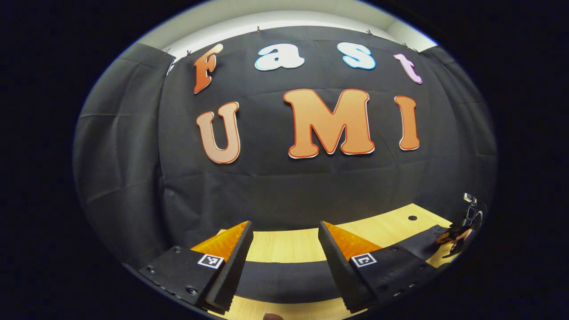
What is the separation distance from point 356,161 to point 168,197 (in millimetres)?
1053

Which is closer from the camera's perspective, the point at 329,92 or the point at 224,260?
the point at 224,260

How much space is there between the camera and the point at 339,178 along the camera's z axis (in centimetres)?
59.1

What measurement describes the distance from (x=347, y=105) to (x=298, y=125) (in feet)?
0.777

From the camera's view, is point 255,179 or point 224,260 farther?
point 255,179

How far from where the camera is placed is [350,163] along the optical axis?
0.573 metres

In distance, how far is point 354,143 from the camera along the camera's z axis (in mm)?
545

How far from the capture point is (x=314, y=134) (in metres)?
0.563

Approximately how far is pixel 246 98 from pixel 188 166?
0.511 meters

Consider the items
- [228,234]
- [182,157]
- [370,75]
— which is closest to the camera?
[228,234]

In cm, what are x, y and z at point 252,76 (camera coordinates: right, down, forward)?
(-14.8, -46.6, 53.7)

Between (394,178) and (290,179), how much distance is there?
0.525 m

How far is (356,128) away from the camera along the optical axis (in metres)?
0.530

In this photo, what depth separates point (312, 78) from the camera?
507 millimetres

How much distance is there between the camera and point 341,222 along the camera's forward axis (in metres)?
0.640

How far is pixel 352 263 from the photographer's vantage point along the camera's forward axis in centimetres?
6.0

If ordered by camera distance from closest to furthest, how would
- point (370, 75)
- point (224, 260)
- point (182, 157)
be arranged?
point (224, 260) → point (370, 75) → point (182, 157)

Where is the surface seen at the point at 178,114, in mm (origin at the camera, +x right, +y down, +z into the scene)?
(-609, -326, 604)

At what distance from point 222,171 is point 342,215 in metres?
0.656

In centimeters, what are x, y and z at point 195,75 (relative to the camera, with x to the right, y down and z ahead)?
(-53.1, -59.8, 56.5)

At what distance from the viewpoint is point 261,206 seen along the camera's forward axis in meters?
0.662

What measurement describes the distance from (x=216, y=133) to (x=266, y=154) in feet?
0.947
